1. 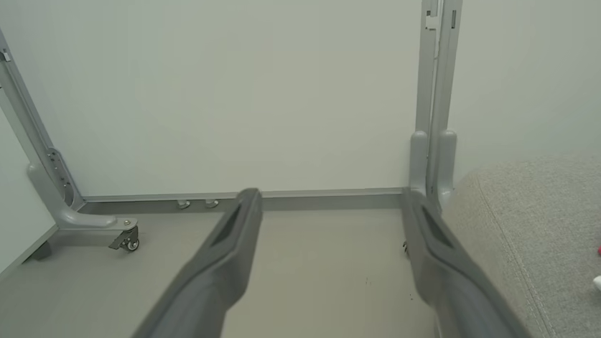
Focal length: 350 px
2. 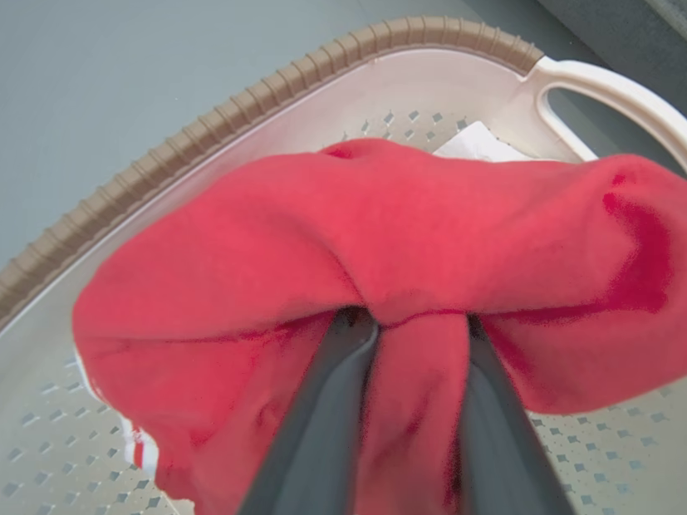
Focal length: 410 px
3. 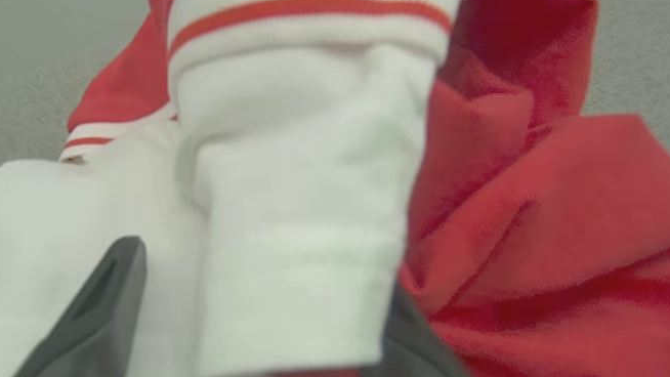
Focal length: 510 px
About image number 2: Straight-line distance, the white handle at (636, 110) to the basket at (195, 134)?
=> I get 6.3 inches.
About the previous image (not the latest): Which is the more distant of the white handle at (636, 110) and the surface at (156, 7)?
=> I think the surface at (156, 7).
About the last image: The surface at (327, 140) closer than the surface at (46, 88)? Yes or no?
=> yes
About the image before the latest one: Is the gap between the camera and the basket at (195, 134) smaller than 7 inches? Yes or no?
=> yes
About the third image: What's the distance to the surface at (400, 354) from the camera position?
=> That's 3.2 inches.
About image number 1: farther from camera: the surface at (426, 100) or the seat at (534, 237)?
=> The surface at (426, 100), by depth.
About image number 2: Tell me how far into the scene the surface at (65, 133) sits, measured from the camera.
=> It's roughly 12.1 inches from the lens.
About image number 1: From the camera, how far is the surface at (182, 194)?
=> Depth: 39.2 inches.
